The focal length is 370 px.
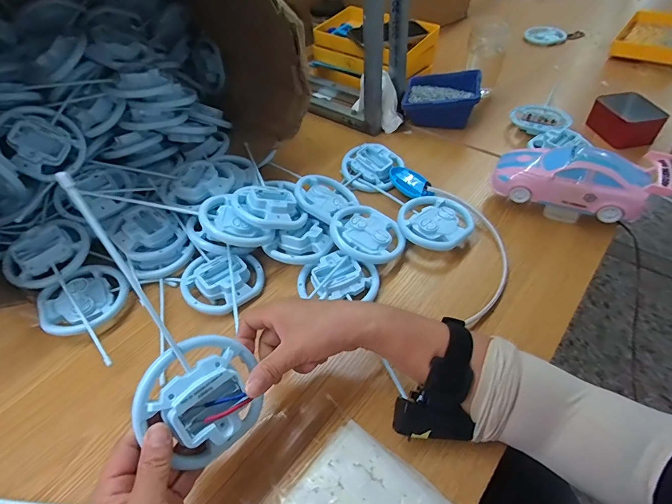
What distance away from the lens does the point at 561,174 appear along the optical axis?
483mm

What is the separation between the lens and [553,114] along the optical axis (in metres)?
0.66

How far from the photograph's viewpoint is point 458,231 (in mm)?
512

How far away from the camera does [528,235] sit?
521 millimetres

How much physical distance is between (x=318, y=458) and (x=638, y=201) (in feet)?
1.57

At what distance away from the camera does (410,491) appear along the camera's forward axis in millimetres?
338

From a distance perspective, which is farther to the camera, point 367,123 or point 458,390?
point 367,123

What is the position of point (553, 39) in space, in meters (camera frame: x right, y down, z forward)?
(0.490, -0.480, 0.838)

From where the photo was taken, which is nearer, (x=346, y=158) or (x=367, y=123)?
(x=346, y=158)

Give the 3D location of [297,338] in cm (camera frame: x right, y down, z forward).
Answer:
(-3.3, 7.5, 32.2)

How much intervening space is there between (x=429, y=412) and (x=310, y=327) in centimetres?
13.4

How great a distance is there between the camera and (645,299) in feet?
4.06

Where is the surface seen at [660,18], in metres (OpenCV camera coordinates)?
(0.692, -0.498, 0.788)

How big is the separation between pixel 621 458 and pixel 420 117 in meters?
0.60

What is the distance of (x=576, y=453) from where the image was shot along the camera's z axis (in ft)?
0.96

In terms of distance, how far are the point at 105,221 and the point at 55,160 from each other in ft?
0.35

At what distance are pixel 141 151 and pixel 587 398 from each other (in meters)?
0.69

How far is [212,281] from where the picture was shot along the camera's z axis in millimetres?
485

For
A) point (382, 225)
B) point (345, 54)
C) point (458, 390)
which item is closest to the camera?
point (458, 390)

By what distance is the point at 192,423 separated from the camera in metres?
0.30

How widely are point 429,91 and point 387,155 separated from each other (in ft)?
0.64

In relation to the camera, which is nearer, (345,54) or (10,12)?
(10,12)

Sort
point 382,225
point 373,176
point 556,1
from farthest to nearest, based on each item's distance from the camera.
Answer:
point 556,1, point 373,176, point 382,225
